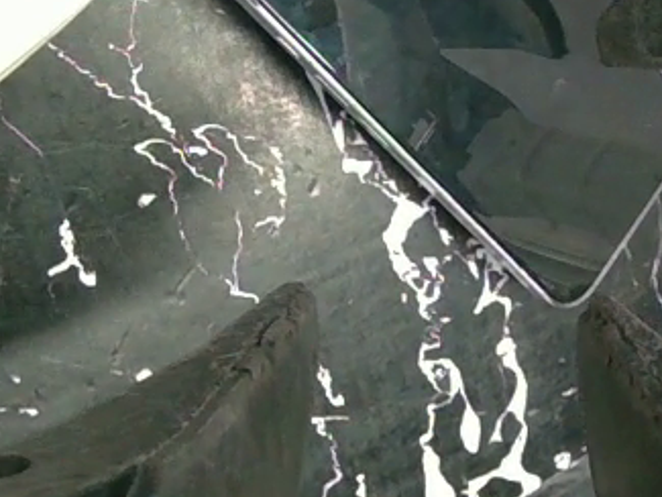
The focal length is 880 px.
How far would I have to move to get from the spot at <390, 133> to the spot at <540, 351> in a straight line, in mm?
90 mm
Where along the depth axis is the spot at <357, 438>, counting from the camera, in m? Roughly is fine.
0.25 m
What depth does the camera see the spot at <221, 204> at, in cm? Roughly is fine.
21 cm
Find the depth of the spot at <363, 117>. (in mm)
217 mm
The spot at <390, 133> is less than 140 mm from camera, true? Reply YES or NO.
NO
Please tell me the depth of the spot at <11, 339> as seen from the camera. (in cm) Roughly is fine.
20 cm
